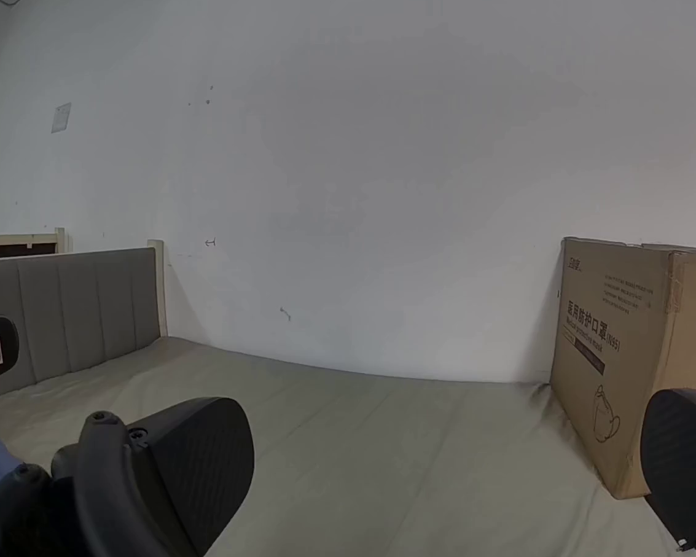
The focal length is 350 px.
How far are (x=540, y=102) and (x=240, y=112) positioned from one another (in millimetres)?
1076

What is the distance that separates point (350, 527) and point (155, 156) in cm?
147.4

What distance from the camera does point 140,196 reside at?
137.7cm

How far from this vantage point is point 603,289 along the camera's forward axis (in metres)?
0.64

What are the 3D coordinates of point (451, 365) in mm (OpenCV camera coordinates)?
(330, 296, 1109)

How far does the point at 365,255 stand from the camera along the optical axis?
1137 mm

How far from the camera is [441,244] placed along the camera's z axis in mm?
1064

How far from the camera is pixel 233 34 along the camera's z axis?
1.17m

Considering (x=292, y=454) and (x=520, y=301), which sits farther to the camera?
(x=520, y=301)

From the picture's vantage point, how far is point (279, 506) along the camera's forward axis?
0.55 metres

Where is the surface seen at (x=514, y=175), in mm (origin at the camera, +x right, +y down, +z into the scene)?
(511, -318, 964)

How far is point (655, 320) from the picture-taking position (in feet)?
1.37

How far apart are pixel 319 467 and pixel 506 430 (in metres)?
0.46

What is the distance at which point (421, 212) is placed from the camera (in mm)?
1067

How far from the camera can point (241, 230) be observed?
4.121 ft

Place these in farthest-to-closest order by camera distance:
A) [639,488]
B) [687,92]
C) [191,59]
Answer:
[191,59], [687,92], [639,488]

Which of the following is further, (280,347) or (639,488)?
(280,347)

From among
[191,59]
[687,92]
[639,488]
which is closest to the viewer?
[639,488]

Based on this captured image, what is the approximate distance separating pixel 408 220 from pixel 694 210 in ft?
3.42

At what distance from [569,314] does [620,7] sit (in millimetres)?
1173

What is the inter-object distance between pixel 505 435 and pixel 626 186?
87.4 centimetres

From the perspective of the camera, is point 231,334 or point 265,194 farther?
point 231,334

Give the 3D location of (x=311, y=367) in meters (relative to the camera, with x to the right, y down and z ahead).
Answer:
(-0.134, 0.308, 1.209)
